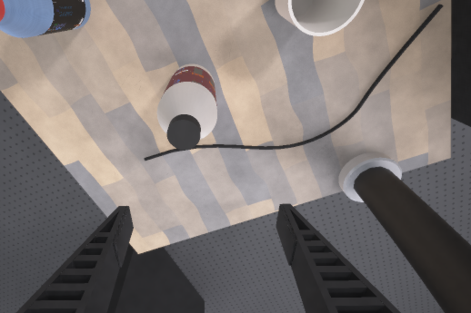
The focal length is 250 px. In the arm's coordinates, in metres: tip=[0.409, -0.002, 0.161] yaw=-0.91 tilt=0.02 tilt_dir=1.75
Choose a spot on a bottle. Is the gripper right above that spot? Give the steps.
Bottle: at (188, 106)
Going straight down, the gripper lands at: (205, 113)
Offset right in the picture: about -0.015 m
Offset up in the picture: about 0.009 m
Picture right, in the arm's axes = (cos(yaw), sin(yaw)) = (cos(-0.91), sin(-0.91)) = (0.614, -0.790)
Picture up, in the arm's axes = (-sin(yaw), cos(yaw)) = (0.790, 0.614)
Move = offset right * picture right + offset up * picture up = -0.015 * (0.614, -0.790) + 0.009 * (0.790, 0.614) = (-0.002, 0.017) m
Goal = tip + move = (0.409, -0.002) + (-0.002, 0.017) = (0.407, 0.015) m
Length of the move = sqrt((-0.002)^2 + 0.017^2) = 0.017 m
Lined up (within 0.02 m)? 0.017 < 0.02, so yes
